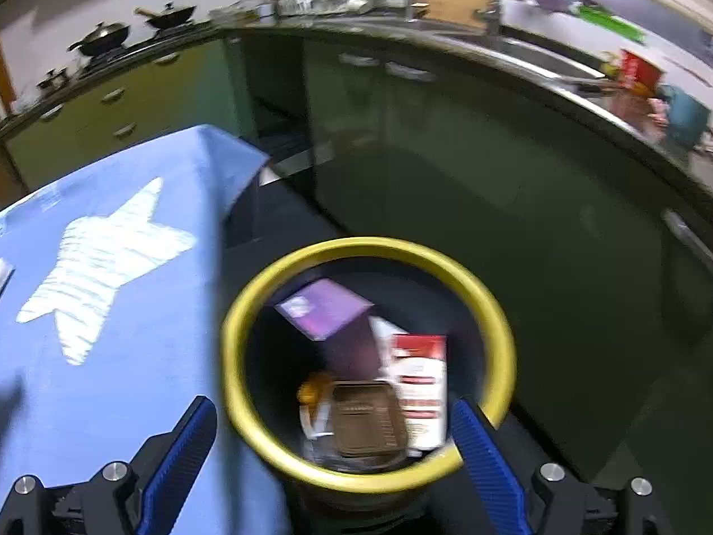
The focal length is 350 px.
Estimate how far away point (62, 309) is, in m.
0.250
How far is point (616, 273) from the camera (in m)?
0.422
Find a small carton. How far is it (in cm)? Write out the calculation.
Position in the image: (325, 309)
Endpoints: (306, 285), (379, 371)
Size in the image = √((379 - 306)² + (371 - 285)²) = 113 px
Physical size ≈ 10.9 cm
Depth = focal length × physical size / size in the image = 350 × 10.9 / 113 = 33.8 cm
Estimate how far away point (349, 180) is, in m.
1.066
